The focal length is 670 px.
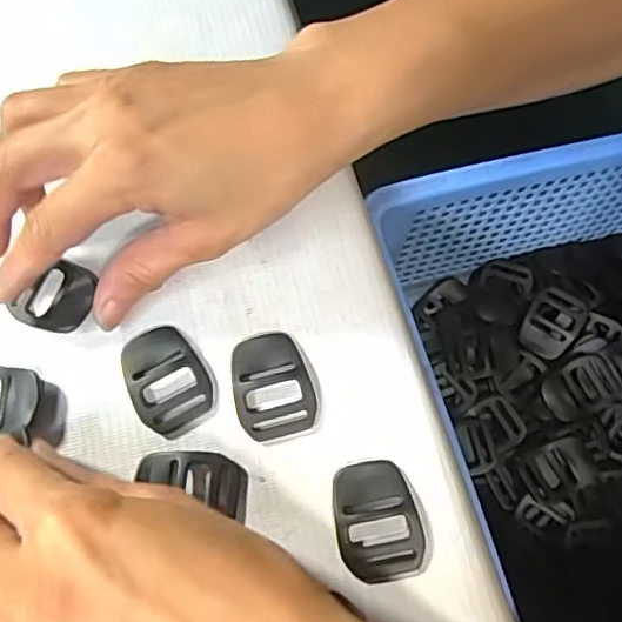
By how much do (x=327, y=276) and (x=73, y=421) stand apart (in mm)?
113

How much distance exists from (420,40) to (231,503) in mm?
175

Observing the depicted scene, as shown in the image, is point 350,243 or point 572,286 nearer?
point 350,243

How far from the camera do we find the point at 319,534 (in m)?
0.237

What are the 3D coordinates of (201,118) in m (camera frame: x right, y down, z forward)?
(-0.035, -0.061, 0.211)

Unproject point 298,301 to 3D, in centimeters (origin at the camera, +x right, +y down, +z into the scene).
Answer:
(-0.5, -0.4, 26.3)

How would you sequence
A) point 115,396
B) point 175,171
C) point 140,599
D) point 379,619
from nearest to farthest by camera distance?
point 140,599
point 175,171
point 379,619
point 115,396

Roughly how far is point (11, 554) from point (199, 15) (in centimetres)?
24.5

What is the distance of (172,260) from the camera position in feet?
0.779

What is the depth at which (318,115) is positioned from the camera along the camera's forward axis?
8.66 inches

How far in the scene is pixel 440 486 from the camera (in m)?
0.240

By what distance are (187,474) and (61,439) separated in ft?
0.167

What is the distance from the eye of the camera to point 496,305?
0.393 m

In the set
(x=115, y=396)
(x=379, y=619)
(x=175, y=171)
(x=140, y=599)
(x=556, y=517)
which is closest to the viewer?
(x=140, y=599)

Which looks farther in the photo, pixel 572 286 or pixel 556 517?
pixel 572 286

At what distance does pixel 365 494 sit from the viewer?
0.237 meters

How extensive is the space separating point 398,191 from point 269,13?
0.100m

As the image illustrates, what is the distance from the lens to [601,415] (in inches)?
14.65

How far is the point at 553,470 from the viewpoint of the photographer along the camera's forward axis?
368 mm

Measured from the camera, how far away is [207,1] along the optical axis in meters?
0.310

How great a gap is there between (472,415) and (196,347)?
183 mm

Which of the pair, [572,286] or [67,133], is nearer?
[67,133]

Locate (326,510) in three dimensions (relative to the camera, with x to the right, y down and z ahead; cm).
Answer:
(0.5, 7.1, 24.0)
